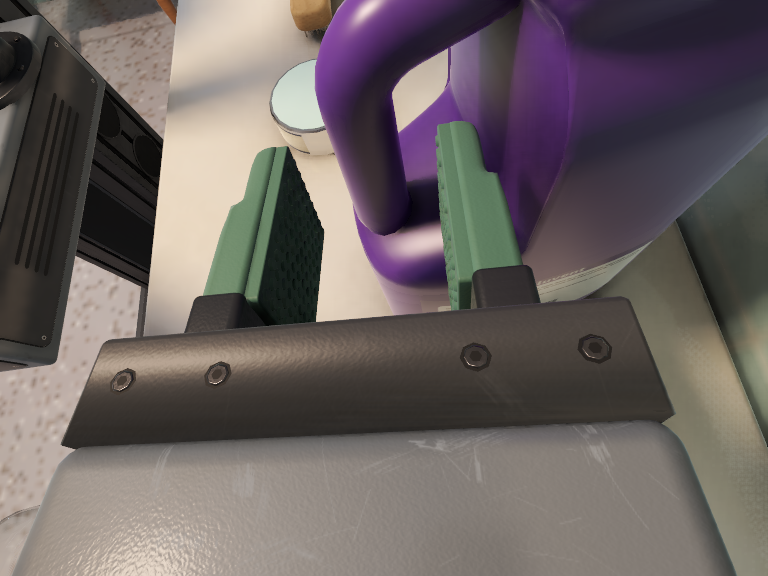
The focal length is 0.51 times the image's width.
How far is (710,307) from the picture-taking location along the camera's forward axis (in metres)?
0.266

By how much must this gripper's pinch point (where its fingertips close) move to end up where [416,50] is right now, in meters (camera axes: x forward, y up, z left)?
(-0.027, 0.027, -0.012)

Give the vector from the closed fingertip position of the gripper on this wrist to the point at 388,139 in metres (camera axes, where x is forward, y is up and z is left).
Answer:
(0.003, 0.016, -0.005)

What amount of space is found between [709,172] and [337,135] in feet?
0.408

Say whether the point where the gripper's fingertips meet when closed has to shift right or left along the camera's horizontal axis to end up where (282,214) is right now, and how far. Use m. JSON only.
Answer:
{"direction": "left", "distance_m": 0.022}

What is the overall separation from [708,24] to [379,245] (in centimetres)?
12.7

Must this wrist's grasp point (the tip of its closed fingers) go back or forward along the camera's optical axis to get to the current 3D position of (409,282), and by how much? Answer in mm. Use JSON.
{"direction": "forward", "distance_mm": 52}

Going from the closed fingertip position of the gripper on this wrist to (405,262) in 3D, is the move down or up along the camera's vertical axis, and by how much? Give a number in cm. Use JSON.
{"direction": "down", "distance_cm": 2.1}

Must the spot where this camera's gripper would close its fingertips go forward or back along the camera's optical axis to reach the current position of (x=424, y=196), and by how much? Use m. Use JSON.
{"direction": "forward", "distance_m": 0.050}

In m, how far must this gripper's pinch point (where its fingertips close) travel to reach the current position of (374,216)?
0.040

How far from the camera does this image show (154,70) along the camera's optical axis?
66.73 inches

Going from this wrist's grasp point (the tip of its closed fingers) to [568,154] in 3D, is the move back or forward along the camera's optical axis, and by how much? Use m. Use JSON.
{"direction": "back", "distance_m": 0.026}

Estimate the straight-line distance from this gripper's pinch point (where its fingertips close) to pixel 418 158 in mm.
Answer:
65

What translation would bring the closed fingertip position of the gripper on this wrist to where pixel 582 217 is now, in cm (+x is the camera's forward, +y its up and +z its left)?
(0.9, -0.9, -7.1)

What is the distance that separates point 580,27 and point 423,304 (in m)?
0.137

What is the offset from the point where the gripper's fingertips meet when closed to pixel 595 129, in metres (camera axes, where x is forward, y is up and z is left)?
(-0.031, 0.005, -0.054)

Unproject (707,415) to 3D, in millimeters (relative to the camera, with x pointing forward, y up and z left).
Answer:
(245, -77, -196)

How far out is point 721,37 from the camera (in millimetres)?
88

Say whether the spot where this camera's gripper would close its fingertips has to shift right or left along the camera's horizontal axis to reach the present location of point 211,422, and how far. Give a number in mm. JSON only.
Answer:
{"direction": "left", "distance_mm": 24}

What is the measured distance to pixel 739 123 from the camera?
0.356 ft
